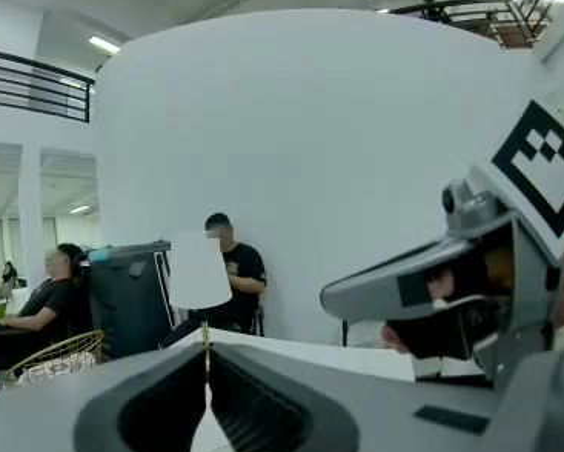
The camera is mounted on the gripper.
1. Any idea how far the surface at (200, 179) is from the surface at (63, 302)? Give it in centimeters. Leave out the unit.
135.2
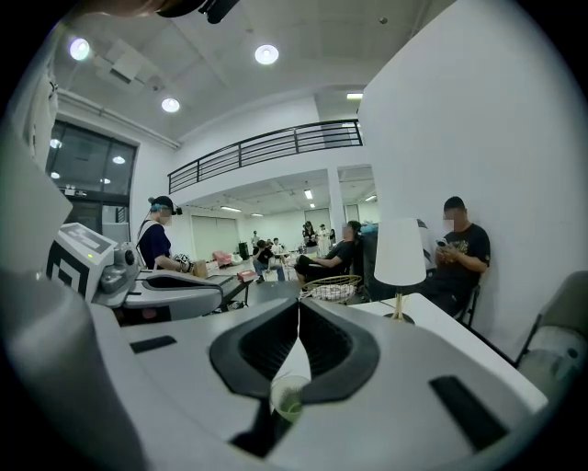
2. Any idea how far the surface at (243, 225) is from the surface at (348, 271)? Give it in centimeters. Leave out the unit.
627.7
